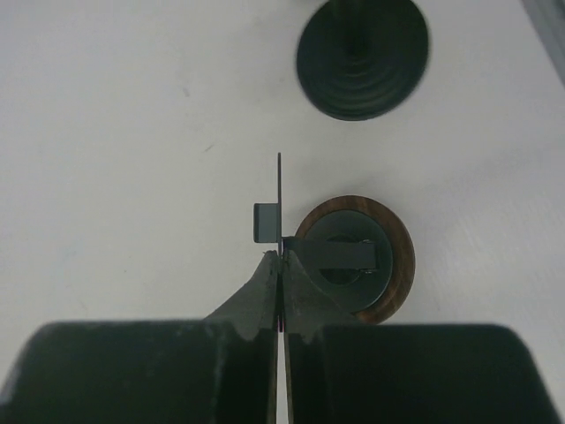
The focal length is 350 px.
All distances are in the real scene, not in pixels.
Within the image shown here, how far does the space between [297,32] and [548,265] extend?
28.3 centimetres

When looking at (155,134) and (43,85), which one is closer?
(155,134)

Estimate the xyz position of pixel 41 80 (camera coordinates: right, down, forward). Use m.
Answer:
(-0.312, -0.175, 0.438)

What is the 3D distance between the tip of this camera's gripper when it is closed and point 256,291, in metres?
0.053

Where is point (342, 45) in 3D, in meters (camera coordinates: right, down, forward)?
(0.050, -0.145, 0.290)

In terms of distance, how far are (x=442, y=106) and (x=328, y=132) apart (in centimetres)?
9.4

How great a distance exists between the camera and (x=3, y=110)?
0.459m

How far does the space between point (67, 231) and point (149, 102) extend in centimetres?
18.2

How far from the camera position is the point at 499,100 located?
0.857 ft

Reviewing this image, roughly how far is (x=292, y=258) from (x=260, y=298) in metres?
0.039

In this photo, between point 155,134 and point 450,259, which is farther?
point 155,134

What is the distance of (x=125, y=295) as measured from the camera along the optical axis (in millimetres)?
367

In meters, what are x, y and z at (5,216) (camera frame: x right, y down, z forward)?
(-0.360, 0.000, 0.441)

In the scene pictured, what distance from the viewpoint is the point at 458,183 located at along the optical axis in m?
0.266

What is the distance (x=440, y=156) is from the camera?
0.893ft

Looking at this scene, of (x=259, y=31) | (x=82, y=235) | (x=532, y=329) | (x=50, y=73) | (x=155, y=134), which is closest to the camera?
(x=532, y=329)

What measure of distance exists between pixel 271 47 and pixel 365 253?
22.6 centimetres

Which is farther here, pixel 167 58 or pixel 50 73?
pixel 50 73

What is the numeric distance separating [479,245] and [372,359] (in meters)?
0.265

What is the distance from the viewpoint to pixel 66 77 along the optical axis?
0.423 metres

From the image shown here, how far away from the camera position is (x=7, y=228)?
43.9 centimetres

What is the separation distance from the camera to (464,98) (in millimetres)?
270

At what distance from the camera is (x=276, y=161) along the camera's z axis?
0.320 meters

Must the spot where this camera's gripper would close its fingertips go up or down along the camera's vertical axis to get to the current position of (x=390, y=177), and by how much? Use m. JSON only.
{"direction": "up", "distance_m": 0.050}

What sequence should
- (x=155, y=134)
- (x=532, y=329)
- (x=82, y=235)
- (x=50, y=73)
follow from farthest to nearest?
(x=50, y=73)
(x=82, y=235)
(x=155, y=134)
(x=532, y=329)

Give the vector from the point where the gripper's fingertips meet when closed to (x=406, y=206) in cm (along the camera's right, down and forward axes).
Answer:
(10.1, -2.6, 12.8)

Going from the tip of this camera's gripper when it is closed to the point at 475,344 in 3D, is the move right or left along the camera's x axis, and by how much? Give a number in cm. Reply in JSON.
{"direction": "right", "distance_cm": 2.0}
